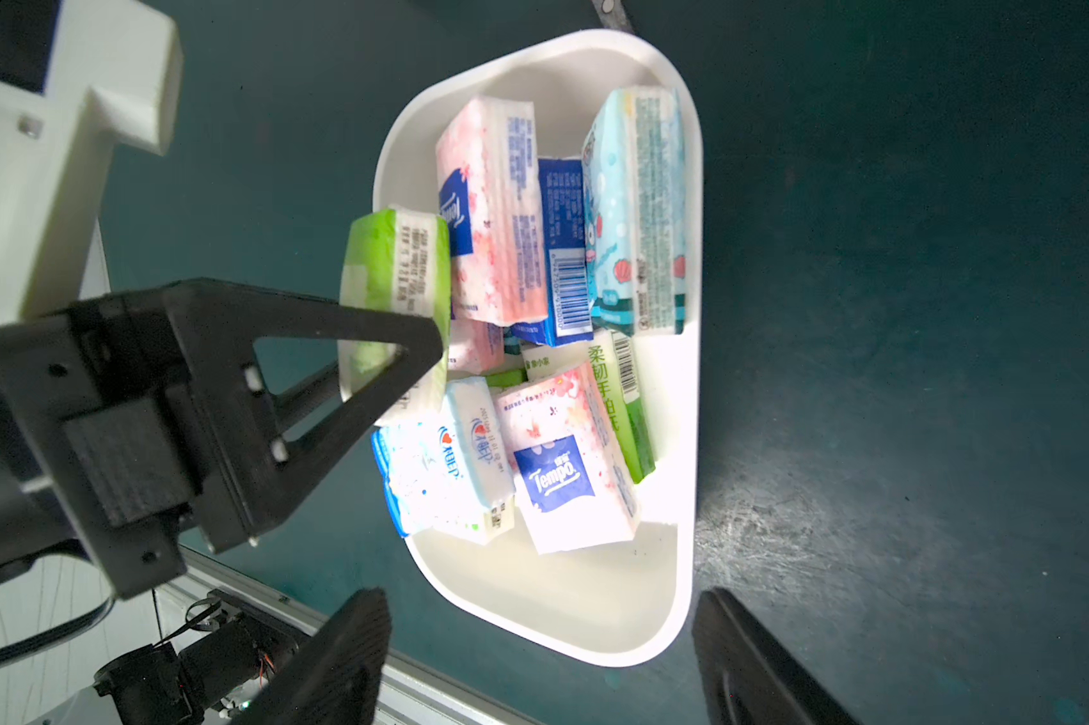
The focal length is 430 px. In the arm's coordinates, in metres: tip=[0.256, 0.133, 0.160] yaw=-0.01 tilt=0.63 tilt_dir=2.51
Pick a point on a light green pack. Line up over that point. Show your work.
Light green pack: at (393, 265)
Where the gripper would land: (689, 451)
Error right in the picture: about -0.093 m
Error up in the picture: about 0.082 m
Picture right, in the arm's axes = (cos(yaw), sin(yaw)) = (cos(-0.01), sin(-0.01)) = (1.000, -0.010)
Picture up, in the arm's axes = (-sin(yaw), cos(yaw)) = (0.010, 1.000)
Move = error right * picture right + error up * picture up = -0.093 * (1.000, -0.010) + 0.082 * (0.010, 1.000) = (-0.092, 0.083) m
New position = tip + move = (0.256, 0.133) + (-0.092, 0.083) = (0.164, 0.216) m
Length of the move = sqrt((-0.092)^2 + 0.083^2) = 0.124 m
Lined up before moving (within 0.02 m)? 0.124 >= 0.02, so no
